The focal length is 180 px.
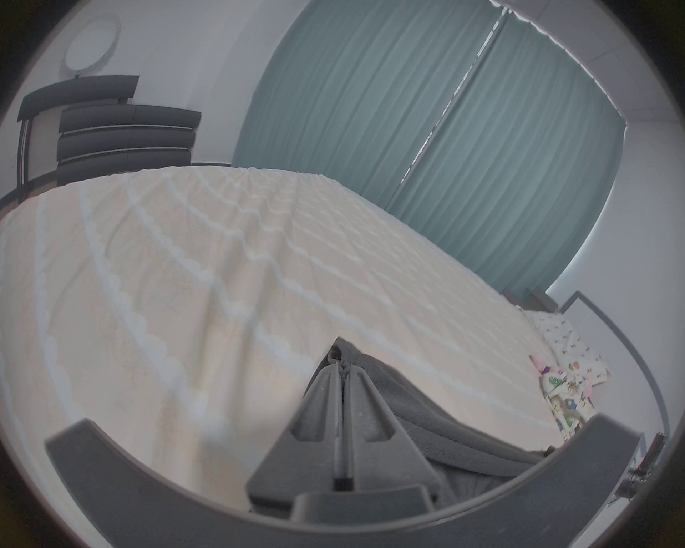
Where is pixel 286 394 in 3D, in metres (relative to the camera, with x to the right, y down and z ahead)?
(-0.039, 0.086, 0.115)

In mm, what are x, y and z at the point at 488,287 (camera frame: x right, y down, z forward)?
(879, 81, 928)

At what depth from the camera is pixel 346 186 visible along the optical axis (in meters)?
1.445

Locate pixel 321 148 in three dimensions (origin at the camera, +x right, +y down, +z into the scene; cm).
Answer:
(-16.8, -106.4, 137.8)

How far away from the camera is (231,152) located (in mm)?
1617

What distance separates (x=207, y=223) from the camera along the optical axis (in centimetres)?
22.0

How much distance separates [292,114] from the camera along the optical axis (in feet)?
4.298

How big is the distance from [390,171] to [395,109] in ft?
1.607

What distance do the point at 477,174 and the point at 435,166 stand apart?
1.043 ft

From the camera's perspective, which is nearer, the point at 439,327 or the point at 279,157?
the point at 439,327

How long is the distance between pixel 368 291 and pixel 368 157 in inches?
54.89

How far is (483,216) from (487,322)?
1122 millimetres

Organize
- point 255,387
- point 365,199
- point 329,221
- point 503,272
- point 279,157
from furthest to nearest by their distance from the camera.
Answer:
1. point 279,157
2. point 503,272
3. point 365,199
4. point 329,221
5. point 255,387

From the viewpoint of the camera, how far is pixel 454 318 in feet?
1.157

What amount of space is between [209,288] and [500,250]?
1.780 metres

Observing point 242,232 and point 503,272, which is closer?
point 242,232

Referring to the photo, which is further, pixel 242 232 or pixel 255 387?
pixel 242 232

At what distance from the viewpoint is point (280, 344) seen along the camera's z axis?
0.144 metres

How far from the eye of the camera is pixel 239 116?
4.338ft

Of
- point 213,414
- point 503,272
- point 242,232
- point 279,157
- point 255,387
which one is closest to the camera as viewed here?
point 213,414

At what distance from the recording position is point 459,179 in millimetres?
1120

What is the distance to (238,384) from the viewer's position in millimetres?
102

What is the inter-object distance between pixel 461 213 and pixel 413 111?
0.854 m
